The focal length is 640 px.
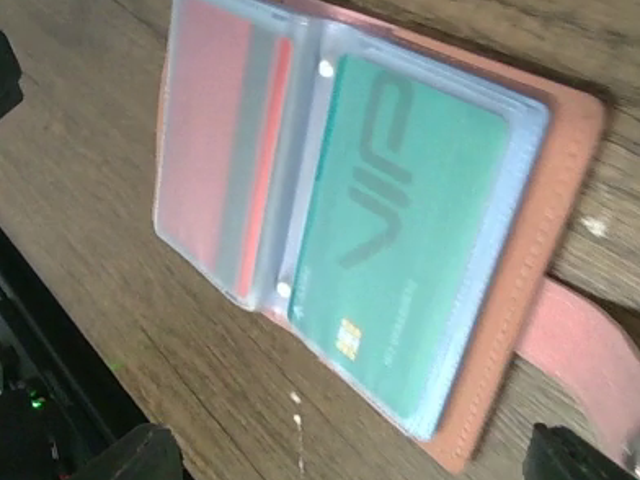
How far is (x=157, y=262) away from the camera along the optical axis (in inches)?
10.97

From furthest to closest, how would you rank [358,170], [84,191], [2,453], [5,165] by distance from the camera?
[5,165] > [2,453] > [84,191] > [358,170]

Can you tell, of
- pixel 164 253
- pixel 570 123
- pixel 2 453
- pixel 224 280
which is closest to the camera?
pixel 570 123

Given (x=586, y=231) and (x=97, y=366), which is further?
(x=97, y=366)

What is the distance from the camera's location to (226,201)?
0.207 metres

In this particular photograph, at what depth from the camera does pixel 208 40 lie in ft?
0.648

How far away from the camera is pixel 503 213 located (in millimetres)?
140

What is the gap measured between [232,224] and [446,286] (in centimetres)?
8.1

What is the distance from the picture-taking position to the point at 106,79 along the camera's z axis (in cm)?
28.0

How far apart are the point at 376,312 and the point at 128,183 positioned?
15.6cm

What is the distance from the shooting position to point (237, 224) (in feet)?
0.673

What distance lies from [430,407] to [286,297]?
5.9 centimetres

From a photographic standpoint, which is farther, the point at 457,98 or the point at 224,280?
the point at 224,280

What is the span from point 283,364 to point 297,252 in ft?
0.172

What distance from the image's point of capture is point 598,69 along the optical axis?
0.416 ft

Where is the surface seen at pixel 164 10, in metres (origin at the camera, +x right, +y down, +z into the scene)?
(-0.058, -0.085, 0.237)

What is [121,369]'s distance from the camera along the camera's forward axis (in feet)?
1.087

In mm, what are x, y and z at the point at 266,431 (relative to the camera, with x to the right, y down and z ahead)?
(-20, 73, 243)

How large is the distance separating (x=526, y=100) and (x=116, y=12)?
19.2cm

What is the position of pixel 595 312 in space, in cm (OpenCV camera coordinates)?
(6.0, 1.6, 13.6)

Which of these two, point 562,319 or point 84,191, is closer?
point 562,319

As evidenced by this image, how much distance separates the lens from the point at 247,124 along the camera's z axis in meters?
0.192

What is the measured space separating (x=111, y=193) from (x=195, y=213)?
0.094 meters
